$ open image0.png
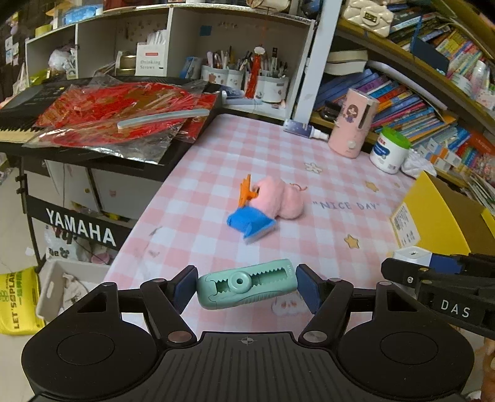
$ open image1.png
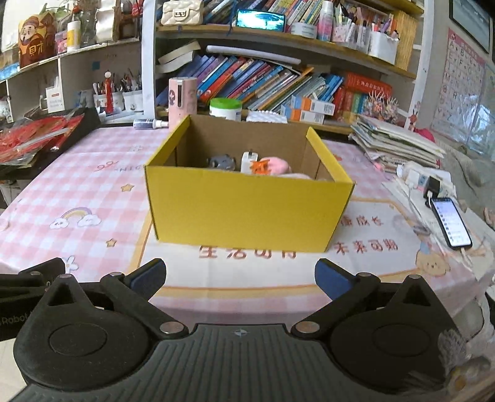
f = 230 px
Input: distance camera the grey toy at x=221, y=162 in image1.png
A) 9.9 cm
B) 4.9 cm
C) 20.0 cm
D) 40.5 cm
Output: D)
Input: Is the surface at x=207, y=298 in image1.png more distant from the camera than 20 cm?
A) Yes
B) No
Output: A)
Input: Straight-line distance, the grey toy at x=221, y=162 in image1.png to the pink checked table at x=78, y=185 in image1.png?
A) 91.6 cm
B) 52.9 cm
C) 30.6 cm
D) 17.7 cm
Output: C)
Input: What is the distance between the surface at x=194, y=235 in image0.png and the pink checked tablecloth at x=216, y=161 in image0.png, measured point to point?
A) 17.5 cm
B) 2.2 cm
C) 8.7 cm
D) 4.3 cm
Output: A)
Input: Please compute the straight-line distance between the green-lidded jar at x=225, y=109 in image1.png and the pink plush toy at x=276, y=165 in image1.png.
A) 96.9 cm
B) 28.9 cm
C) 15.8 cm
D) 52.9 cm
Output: B)
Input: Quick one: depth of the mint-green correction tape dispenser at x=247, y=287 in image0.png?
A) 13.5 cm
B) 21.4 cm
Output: A)
